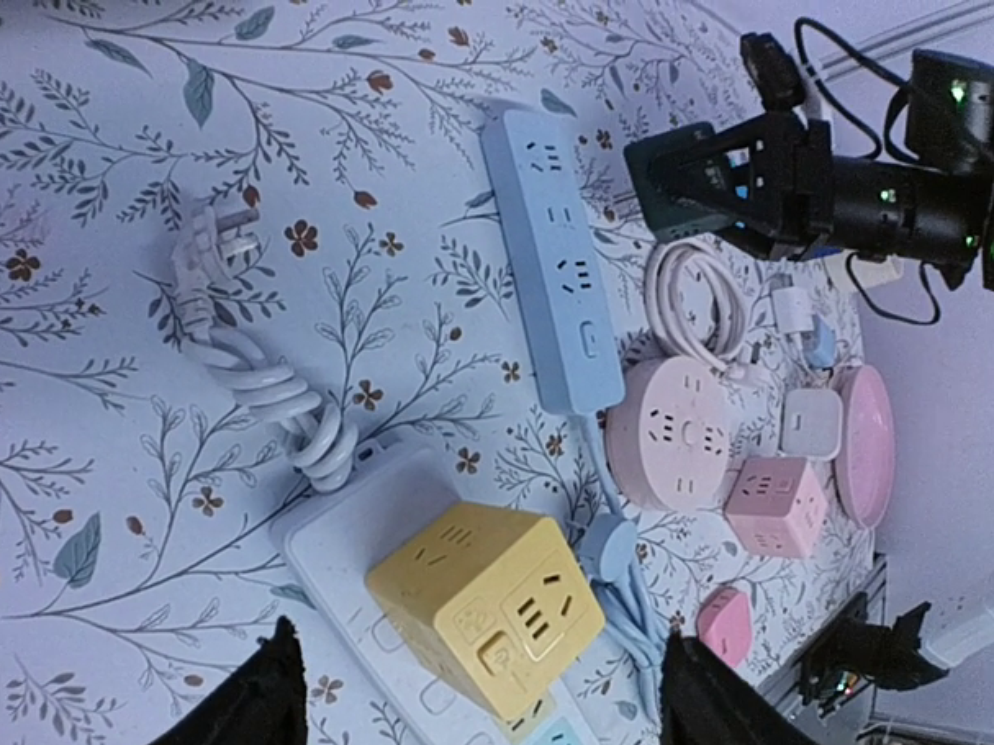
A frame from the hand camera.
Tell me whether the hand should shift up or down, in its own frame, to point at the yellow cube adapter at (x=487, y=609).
Go down.
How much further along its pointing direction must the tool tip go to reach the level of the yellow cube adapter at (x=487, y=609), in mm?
About 64 mm, forward only.
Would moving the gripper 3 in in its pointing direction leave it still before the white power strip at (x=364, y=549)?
Yes.
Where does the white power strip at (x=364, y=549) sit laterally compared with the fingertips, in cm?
5 cm left.
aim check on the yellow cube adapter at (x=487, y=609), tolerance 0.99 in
No.
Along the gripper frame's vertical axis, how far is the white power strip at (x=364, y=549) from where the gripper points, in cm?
It's 6 cm down.
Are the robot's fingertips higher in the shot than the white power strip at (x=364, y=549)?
No.
